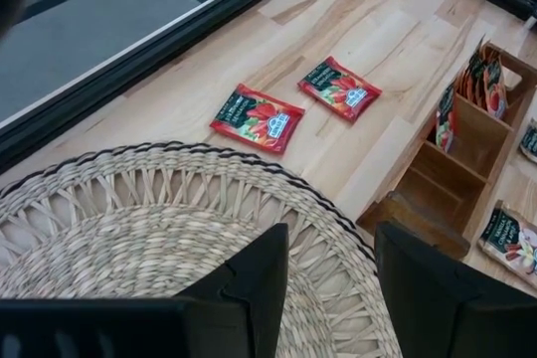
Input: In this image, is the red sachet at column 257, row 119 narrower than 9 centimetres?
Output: Yes.
